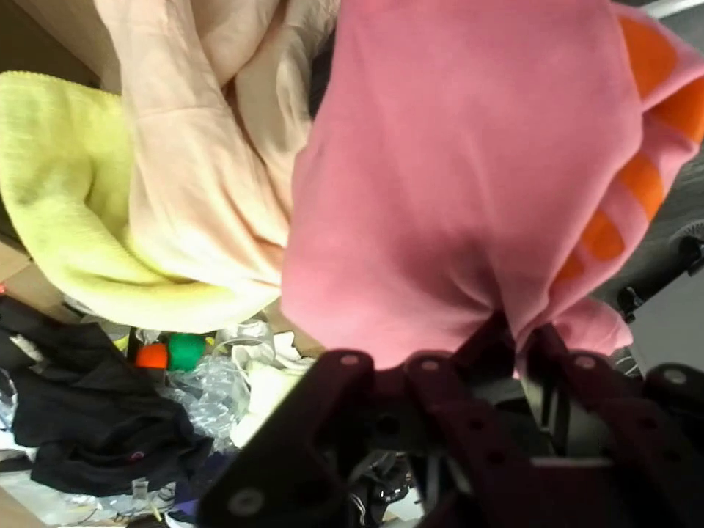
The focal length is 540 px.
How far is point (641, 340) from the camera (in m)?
2.211
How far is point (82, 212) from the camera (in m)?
0.302
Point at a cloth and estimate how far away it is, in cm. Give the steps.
Pixel: (109, 431)
Endpoints: (30, 368), (154, 489)
Size in the image = √((154 − 30)² + (489 − 368)²) = 173 px
Real size ≈ 27.8 cm
Distance = focal length × real size ÷ size in the image = 540 × 27.8 ÷ 173 = 86.8 cm
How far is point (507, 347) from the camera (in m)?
0.141
